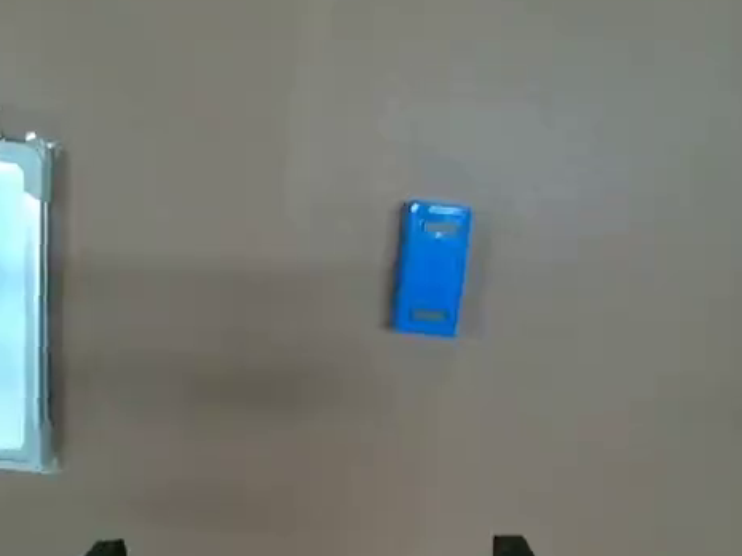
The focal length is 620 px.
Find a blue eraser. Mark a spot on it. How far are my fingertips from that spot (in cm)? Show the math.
Where the fingertips would meet: pixel (316, 540), depth ≈ 15.6 cm
Blue eraser: pixel (434, 229), depth ≈ 50.2 cm
Ahead = object depth − fingertip depth = 50.2 − 15.6 = 34.6 cm
Right of the fingertips ≈ 7.7 cm
Down from the fingertips ≈ -13.1 cm
Distance = √(ahead² + right² + down²) = √(34.6² + 7.7² + (-13.1)²) = 37.8 cm
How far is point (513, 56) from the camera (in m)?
0.505
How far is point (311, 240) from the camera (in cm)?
53.8
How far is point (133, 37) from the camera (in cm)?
51.3
